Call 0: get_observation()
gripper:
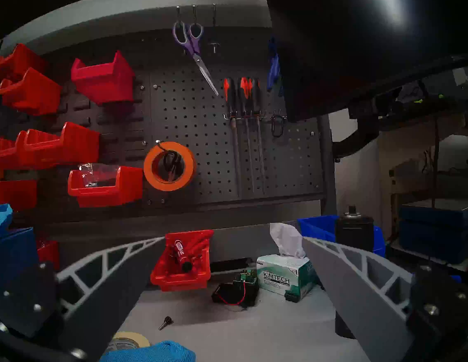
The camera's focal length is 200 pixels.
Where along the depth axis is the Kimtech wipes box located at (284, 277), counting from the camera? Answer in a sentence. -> The camera sees the Kimtech wipes box located at (284, 277) at a depth of 43.2 centimetres.
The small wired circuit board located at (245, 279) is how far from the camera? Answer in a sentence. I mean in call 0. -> The distance between the lens and the small wired circuit board located at (245, 279) is 43.1 centimetres.
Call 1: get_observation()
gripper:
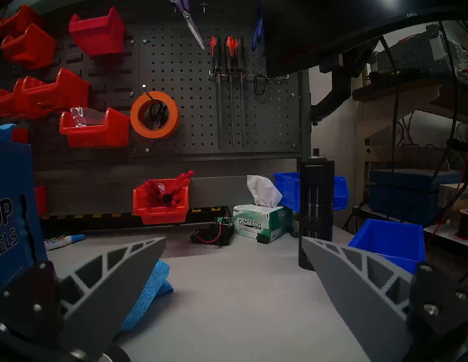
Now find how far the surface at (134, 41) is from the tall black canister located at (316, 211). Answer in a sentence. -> Between the tall black canister located at (316, 211) and the surface at (134, 41), the distance is 62.5 centimetres.
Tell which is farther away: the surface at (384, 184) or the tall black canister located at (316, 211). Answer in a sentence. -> For the surface at (384, 184) versus the tall black canister located at (316, 211), the deeper object is the surface at (384, 184).
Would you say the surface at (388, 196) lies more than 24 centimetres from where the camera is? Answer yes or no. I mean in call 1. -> Yes
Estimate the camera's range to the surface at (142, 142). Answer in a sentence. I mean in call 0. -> The surface at (142, 142) sits 50.5 centimetres from the camera.
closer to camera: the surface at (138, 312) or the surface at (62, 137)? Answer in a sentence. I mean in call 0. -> Of the surface at (138, 312) and the surface at (62, 137), the camera is closer to the surface at (62, 137).
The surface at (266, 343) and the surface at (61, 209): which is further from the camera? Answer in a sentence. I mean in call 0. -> Between the surface at (266, 343) and the surface at (61, 209), the one lying at greater depth is the surface at (61, 209).
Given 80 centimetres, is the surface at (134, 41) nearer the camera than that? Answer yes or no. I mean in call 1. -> Yes
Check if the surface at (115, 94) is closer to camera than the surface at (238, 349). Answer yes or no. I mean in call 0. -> No
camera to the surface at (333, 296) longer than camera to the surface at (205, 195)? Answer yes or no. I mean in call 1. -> No
